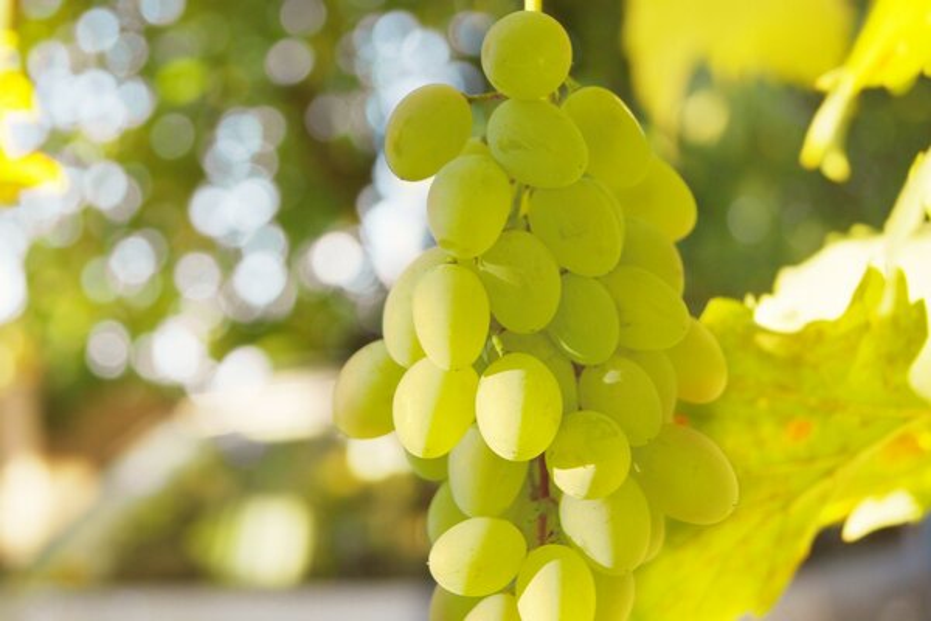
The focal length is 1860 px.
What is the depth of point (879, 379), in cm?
45.2
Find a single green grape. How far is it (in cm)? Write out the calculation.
Position in the image: (404, 309)
Opposite edges: (394, 360), (424, 252)
Size in the image = sqrt((424 - 394)^2 + (360 - 252)^2) = 112 px
True size ≈ 2.4 cm
Depth = focal length * true size / size in the image = 1860 * 2.4 / 112 = 39.9 cm
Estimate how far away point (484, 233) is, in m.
0.380
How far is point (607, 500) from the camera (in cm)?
38.4
